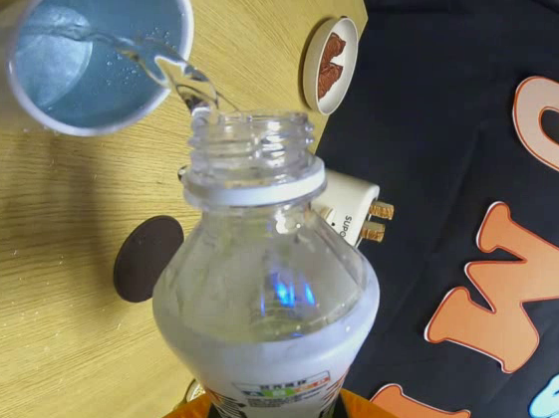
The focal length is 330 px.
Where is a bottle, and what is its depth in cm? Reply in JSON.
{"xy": [266, 291], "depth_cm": 7.3}
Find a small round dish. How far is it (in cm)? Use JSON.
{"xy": [341, 27], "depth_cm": 39.7}
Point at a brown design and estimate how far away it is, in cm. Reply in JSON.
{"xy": [492, 330], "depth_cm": 57.0}
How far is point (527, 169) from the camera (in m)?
0.51
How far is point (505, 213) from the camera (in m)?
0.54
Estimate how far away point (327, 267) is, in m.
0.08
